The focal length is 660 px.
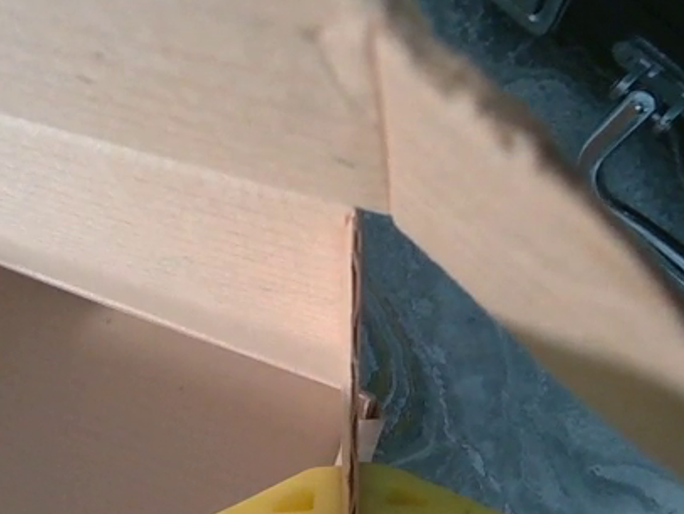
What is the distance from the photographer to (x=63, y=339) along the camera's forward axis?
0.672 feet

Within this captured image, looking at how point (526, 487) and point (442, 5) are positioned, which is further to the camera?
point (442, 5)

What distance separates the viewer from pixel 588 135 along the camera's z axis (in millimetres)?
214

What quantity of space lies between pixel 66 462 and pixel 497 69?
0.19m

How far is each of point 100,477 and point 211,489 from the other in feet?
0.11

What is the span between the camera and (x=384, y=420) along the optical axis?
0.20m

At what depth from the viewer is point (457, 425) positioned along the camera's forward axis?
20.0 centimetres

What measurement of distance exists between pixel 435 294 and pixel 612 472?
2.92 inches

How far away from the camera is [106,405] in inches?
7.88

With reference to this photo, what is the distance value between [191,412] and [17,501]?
0.194ft

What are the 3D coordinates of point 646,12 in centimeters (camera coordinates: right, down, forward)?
(8.1, -6.5, 17.4)

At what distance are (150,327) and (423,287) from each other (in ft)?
0.28

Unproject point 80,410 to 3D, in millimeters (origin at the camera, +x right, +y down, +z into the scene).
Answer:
(-80, 47, 200)

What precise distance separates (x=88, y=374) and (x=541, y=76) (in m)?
0.17

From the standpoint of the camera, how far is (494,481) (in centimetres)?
19.6

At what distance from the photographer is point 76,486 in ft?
0.65

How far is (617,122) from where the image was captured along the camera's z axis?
189 millimetres

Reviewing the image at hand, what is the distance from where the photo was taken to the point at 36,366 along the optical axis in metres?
0.20

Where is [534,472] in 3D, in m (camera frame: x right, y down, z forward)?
(0.057, 0.064, 0.196)

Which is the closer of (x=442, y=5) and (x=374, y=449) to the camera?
(x=374, y=449)
